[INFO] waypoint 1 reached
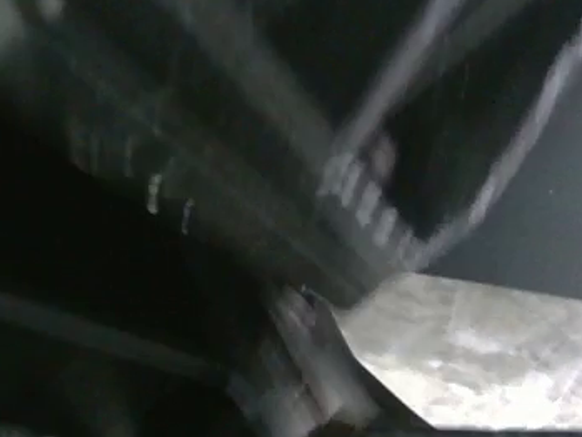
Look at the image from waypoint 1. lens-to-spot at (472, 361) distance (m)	0.154
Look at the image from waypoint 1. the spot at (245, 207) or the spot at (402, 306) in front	spot at (245, 207)
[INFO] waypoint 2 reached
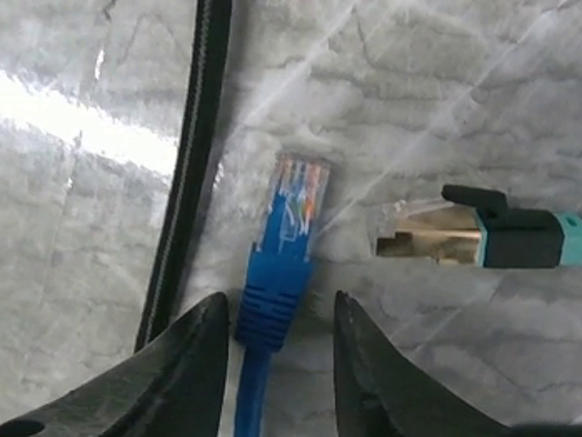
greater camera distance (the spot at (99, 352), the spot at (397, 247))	spot at (99, 352)
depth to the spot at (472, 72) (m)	0.132
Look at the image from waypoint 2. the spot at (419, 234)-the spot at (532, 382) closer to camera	spot at (419, 234)
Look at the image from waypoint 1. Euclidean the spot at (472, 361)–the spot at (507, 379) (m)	0.010
